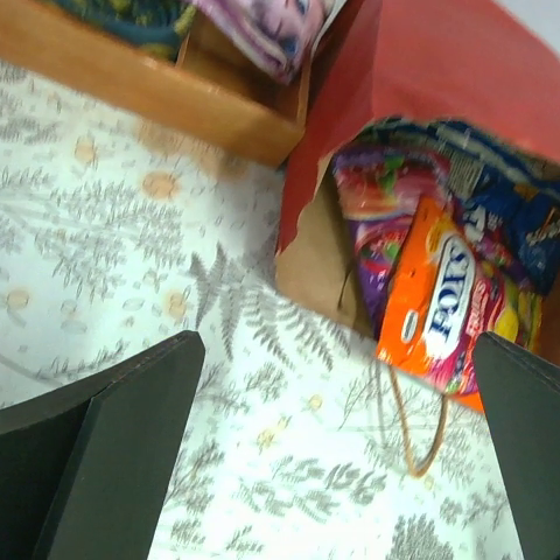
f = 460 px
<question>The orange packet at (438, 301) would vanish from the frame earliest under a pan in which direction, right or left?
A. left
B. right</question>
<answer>A</answer>
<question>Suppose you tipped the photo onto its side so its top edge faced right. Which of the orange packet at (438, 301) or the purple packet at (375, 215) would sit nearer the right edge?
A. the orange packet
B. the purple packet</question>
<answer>B</answer>
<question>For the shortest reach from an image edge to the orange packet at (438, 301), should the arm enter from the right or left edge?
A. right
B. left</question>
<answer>A</answer>
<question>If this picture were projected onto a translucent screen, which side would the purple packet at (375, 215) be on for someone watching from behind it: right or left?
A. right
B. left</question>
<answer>B</answer>
